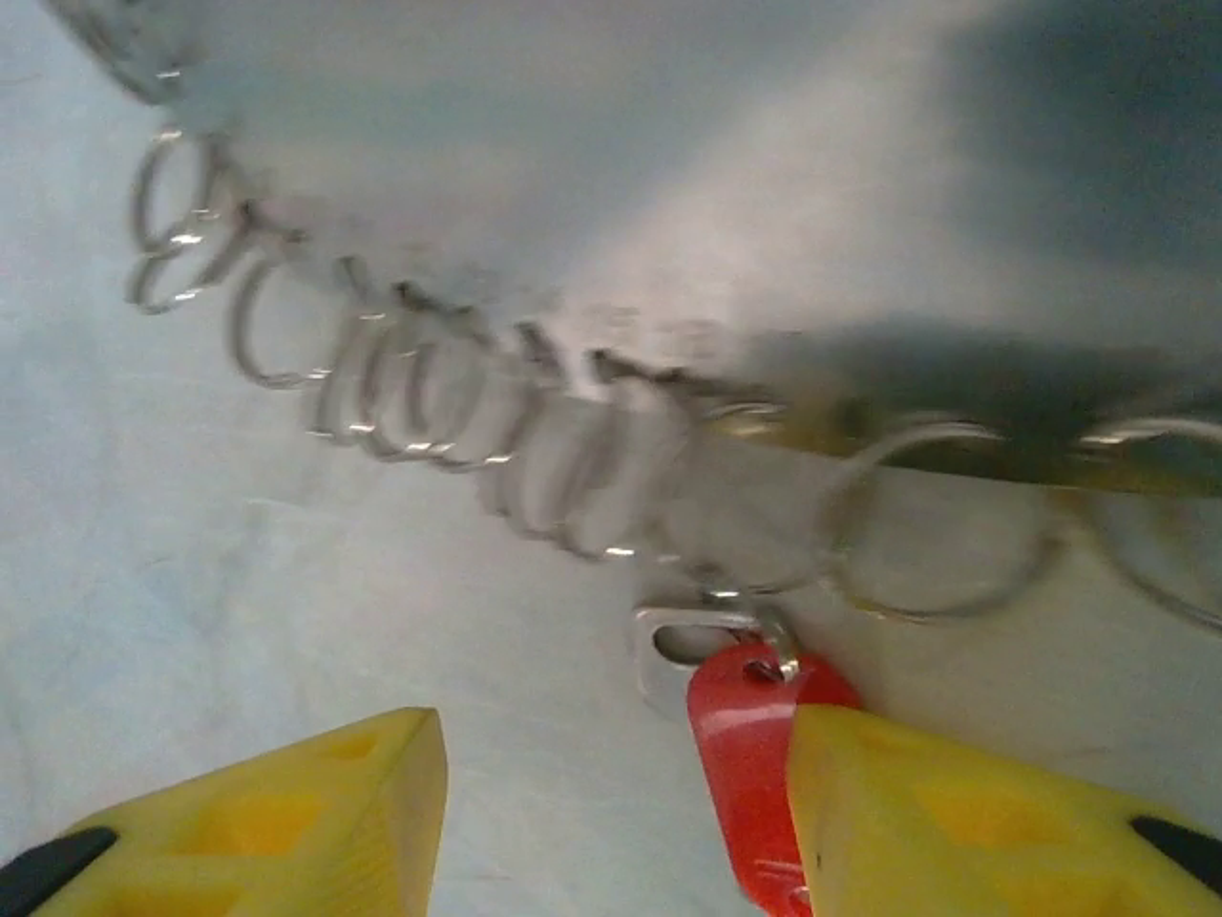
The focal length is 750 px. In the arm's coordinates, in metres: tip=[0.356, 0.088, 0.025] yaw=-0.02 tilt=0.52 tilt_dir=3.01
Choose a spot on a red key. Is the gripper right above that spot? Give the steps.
Red key: at (749, 774)
Going straight down, the gripper lands at: (665, 676)
Offset right in the image ~ 0.014 m
Offset up in the image ~ -0.007 m
Image right, in the arm's axes = (cos(yaw), sin(yaw)) = (cos(-0.02), sin(-0.02)) = (1.000, -0.020)
Image up, in the arm's axes = (-sin(yaw), cos(yaw)) = (0.020, 1.000)
Move = offset right * image right + offset up * image up = 0.014 * (1.000, -0.020) + (-0.007) * (0.020, 1.000) = (0.014, -0.007) m
Goal = tip + move = (0.356, 0.088) + (0.014, -0.007) = (0.370, 0.081) m
Length of the move = sqrt(0.014**2 + (-0.007)**2) = 0.016 m
Lined up (within 0.02 m)? 0.016 < 0.02, so yes
